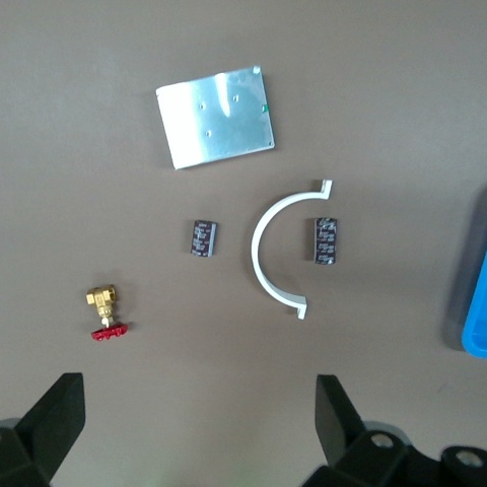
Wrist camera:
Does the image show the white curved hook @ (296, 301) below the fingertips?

no

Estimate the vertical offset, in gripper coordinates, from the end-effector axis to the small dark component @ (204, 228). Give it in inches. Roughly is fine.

up: 2

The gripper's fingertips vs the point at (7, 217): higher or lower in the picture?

lower

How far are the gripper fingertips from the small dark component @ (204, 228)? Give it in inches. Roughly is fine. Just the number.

15

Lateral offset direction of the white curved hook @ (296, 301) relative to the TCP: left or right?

right

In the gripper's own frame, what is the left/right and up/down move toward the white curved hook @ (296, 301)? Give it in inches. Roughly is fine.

right: 4 and down: 2

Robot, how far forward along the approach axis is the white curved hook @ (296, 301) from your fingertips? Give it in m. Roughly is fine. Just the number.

0.40

